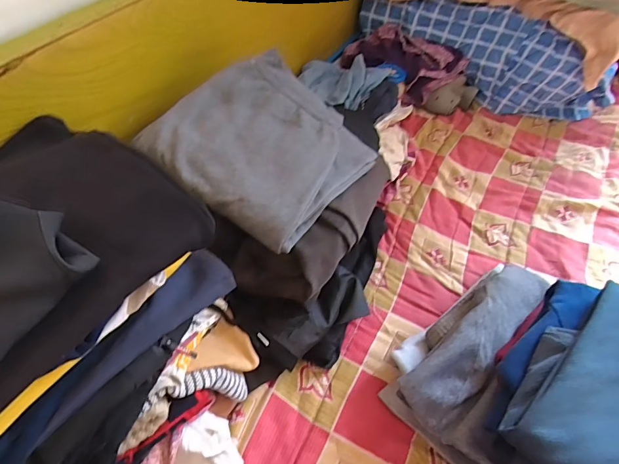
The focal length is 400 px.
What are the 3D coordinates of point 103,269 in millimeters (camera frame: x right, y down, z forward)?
(-153, 27, 293)

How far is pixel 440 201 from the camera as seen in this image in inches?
30.55

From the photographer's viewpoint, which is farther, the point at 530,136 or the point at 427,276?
the point at 530,136

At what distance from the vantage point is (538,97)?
0.881 metres

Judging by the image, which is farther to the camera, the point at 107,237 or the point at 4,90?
the point at 4,90

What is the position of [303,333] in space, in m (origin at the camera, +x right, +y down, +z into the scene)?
(-0.008, 0.140, 0.548)

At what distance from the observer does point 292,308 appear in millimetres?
570

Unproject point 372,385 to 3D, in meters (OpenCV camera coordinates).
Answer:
(0.091, 0.222, 0.571)

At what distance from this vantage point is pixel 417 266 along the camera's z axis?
69.3 cm

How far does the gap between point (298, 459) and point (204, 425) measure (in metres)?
0.128

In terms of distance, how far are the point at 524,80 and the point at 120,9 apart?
796mm

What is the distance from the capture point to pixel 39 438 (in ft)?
1.004

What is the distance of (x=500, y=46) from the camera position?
0.847 metres

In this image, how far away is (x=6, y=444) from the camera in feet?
0.959

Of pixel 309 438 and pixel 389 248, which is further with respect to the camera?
pixel 389 248

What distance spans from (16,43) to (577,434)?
65.8 centimetres

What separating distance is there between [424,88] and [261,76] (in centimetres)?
48.9

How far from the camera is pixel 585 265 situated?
2.256ft

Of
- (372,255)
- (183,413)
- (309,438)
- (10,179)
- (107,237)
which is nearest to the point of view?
(107,237)

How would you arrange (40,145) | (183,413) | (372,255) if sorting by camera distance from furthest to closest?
(372,255)
(183,413)
(40,145)

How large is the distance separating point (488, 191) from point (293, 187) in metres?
0.482

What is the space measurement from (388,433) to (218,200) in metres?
0.379

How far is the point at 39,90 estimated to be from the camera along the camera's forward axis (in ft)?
1.395
